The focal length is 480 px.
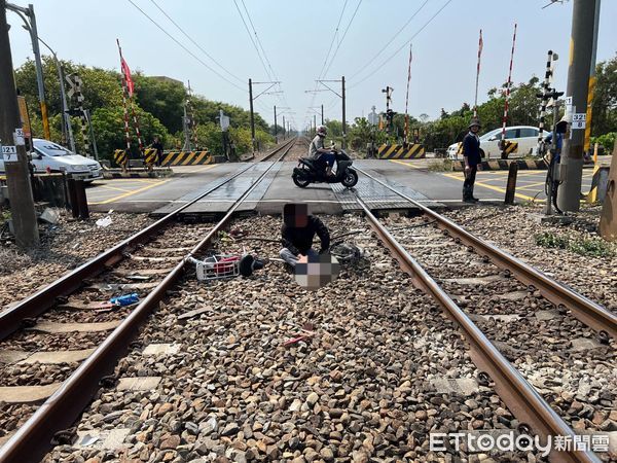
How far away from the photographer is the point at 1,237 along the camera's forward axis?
828 cm

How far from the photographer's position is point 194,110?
55312 millimetres

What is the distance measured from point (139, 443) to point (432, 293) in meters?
3.17

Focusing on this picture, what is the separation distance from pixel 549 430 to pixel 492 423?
32 centimetres

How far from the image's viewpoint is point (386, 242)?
7.27m

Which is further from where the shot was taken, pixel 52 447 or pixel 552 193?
pixel 552 193

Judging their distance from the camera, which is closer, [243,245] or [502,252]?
[502,252]

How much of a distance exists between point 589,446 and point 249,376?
7.16 feet

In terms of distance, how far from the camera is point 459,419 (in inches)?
116

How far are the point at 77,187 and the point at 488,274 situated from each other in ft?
27.6

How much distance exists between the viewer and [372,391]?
329 cm

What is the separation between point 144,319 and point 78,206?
658 cm

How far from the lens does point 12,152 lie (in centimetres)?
792

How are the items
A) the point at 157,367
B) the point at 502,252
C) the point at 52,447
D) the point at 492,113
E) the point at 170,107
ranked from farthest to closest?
the point at 170,107 → the point at 492,113 → the point at 502,252 → the point at 157,367 → the point at 52,447

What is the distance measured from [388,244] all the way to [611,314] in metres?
3.40

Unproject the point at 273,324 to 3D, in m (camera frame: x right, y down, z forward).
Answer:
(-0.33, 0.86, 4.40)

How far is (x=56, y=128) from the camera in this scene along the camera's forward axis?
102ft

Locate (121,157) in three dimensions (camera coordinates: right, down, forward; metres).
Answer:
(-8.44, -3.32, 21.59)

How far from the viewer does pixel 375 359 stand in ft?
12.1

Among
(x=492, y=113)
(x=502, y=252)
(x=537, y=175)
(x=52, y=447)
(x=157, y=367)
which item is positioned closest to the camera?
(x=52, y=447)

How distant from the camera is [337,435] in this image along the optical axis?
283 cm

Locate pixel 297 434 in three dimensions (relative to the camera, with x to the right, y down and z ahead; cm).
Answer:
(-6, 121, 285)

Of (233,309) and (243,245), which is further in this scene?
(243,245)
